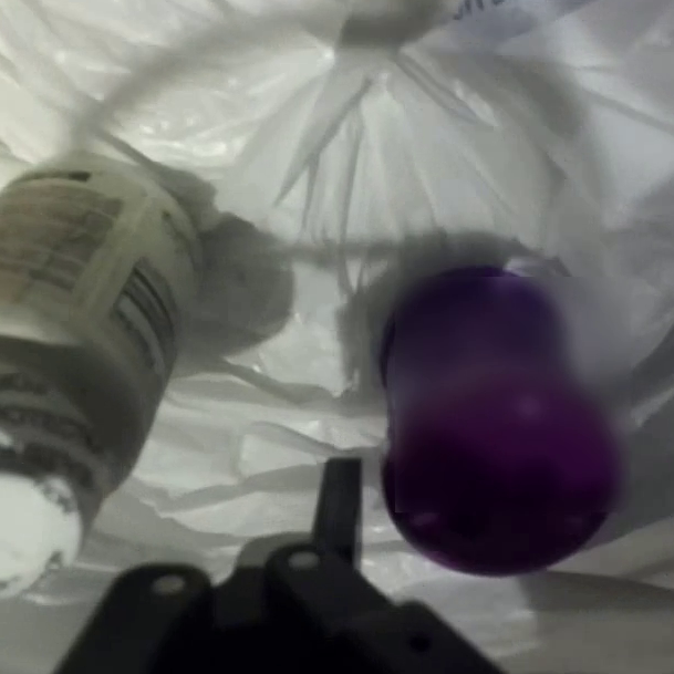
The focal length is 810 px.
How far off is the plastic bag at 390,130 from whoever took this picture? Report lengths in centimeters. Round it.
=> Close to 16 centimeters.
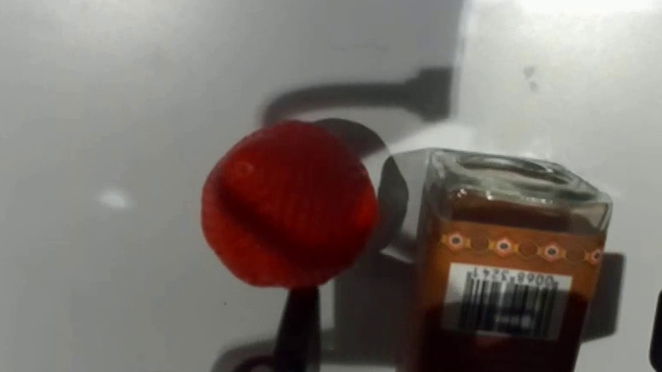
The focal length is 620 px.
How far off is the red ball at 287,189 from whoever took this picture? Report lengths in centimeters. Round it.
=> Close to 14 centimeters.
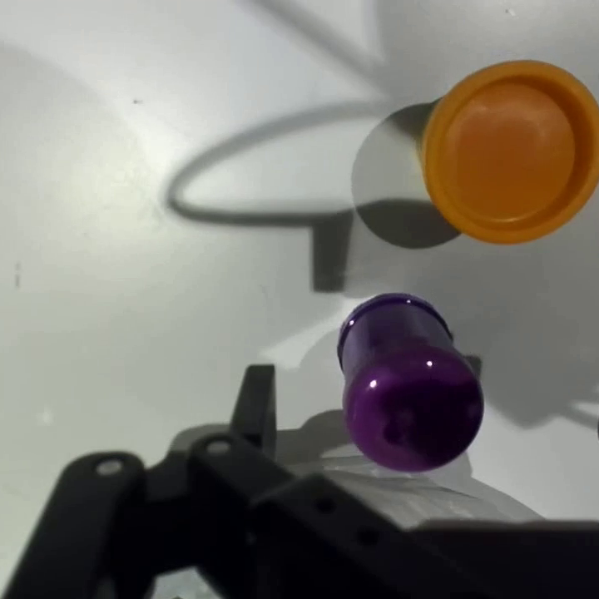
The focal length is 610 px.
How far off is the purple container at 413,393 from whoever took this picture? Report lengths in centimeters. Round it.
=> Close to 19 centimeters.
